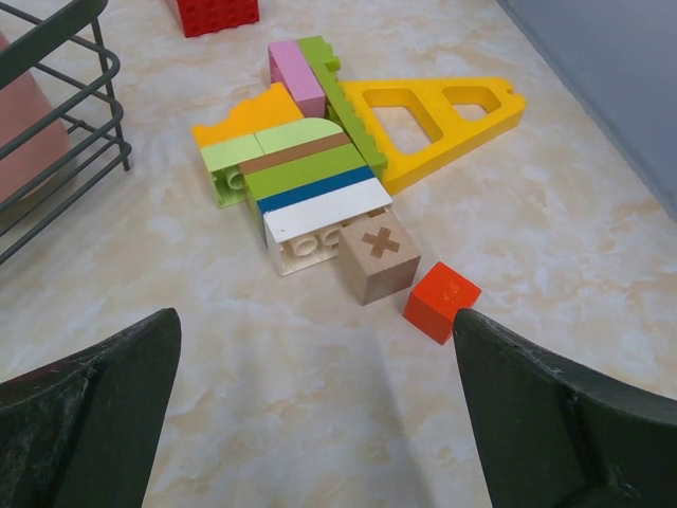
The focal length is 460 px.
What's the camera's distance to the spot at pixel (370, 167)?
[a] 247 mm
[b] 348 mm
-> a
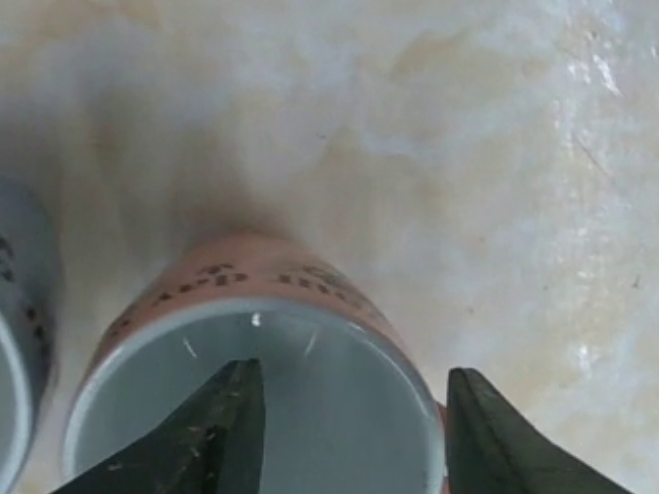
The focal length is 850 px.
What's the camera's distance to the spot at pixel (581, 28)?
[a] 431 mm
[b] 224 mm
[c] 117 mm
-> b
